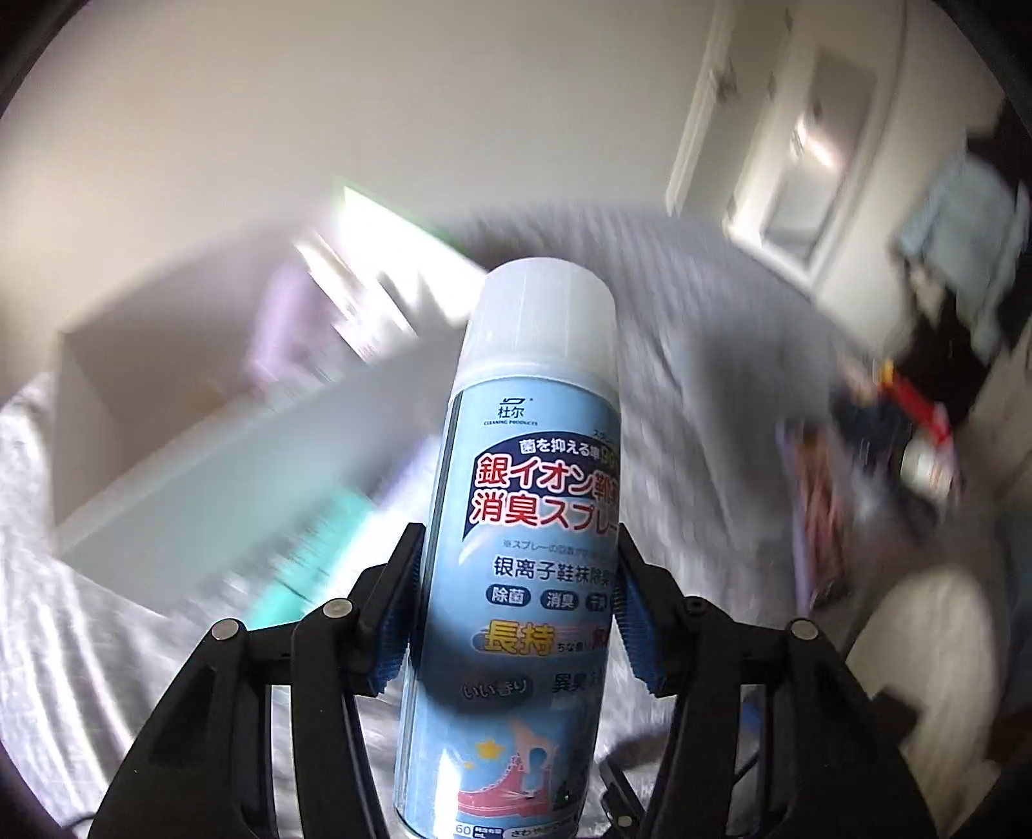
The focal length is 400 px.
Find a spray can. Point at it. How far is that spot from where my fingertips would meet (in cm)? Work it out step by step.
Where the fingertips would meet: pixel (507, 536), depth: about 13.1 cm
Spray can: pixel (517, 575), depth: about 8.0 cm
Ahead = object depth - fingertip depth = 8.0 - 13.1 = -5.1 cm
Right of the fingertips: about 0.2 cm
Down from the fingertips: about -0.5 cm
Total distance = sqrt(ahead^2 + right^2 + down^2) = sqrt((-5.1)^2 + 0.2^2 + (-0.5)^2) = 5.1 cm
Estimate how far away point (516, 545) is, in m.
0.083
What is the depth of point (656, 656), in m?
0.065
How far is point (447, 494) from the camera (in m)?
0.096
